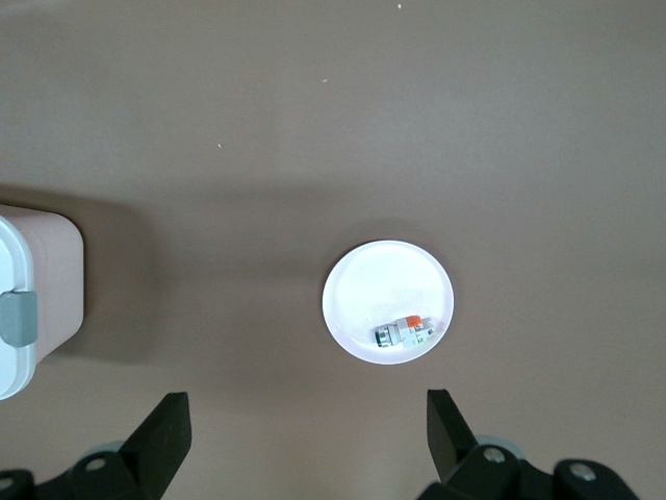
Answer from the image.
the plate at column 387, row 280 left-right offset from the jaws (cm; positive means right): 9.0
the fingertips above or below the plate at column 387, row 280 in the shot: below
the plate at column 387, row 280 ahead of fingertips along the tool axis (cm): 41.2
